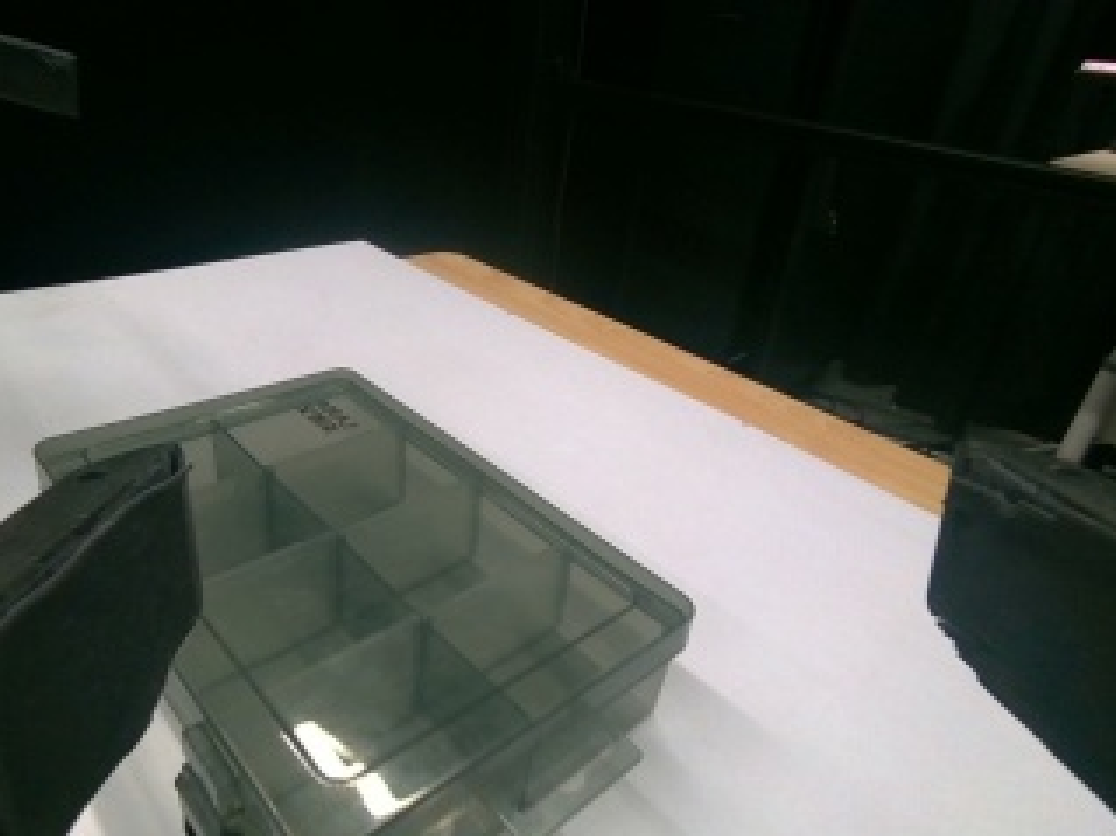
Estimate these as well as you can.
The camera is 20.0 cm above the work surface.
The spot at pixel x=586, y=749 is 3.4 cm above the work surface.
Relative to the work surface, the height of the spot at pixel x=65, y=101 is 14.9 cm.
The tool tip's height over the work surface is 14.1 cm.
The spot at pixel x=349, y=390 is 3.9 cm above the work surface.
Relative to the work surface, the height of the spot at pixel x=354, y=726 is 4.2 cm.
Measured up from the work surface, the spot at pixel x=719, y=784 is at 0.0 cm.
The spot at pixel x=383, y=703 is 4.1 cm above the work surface.
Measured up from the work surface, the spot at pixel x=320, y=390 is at 4.0 cm.
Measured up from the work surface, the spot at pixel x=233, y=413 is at 4.1 cm.
